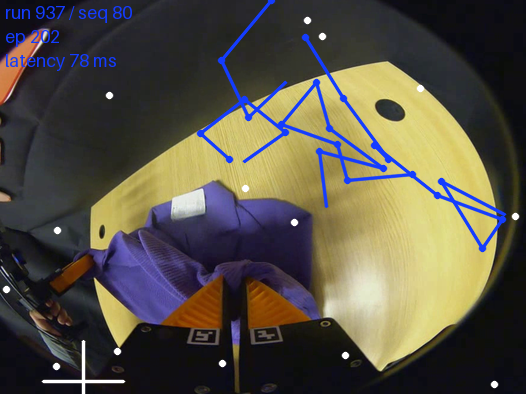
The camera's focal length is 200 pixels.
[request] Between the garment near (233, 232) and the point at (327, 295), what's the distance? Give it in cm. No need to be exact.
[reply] 17
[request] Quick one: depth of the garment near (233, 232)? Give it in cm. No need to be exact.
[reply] 28
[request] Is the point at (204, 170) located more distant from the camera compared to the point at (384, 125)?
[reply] yes
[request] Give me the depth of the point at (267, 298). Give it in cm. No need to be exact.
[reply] 11
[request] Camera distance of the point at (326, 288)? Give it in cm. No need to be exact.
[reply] 22
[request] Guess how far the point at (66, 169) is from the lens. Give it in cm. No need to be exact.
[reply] 25
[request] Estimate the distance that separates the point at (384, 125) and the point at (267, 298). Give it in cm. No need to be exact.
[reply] 31
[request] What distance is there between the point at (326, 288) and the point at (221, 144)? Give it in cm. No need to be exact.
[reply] 33
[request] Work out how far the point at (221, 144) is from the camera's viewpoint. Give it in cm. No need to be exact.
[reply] 35
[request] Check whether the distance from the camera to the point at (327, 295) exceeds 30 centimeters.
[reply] no
